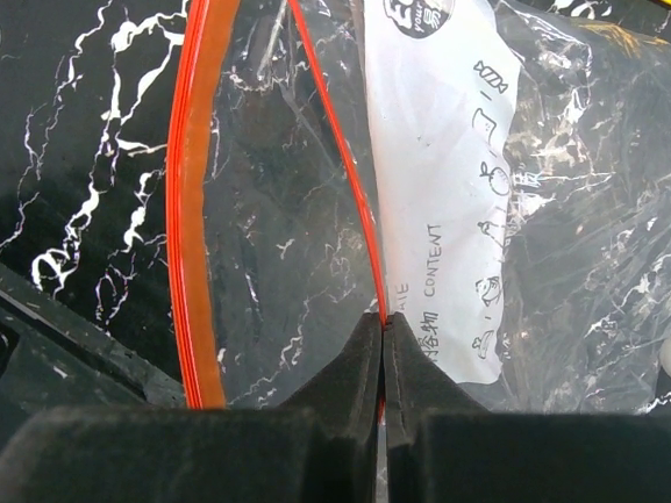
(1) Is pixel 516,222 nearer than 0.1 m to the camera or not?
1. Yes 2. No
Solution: 2.
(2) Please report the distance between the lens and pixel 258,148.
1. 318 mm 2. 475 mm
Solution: 1.
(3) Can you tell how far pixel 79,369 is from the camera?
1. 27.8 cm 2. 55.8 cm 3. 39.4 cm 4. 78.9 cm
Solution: 3.
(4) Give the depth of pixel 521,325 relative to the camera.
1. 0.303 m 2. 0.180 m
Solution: 1.
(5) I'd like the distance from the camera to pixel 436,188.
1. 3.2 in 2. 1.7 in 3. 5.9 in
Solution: 3.
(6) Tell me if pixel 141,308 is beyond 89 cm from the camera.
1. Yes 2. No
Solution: 2.
